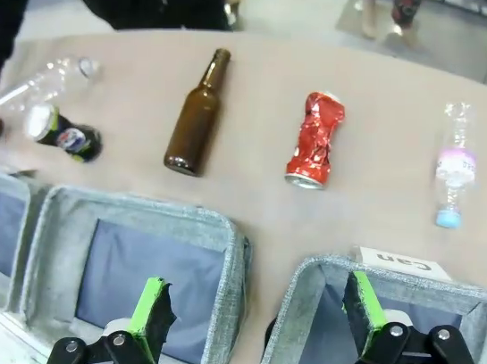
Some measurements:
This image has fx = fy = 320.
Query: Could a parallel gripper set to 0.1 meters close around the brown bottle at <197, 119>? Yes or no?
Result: Yes.
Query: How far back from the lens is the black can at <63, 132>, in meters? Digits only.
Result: 0.420
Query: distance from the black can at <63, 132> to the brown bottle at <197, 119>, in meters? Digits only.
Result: 0.203
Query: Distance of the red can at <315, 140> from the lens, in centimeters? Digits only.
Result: 39.3
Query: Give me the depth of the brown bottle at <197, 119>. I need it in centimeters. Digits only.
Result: 42.6
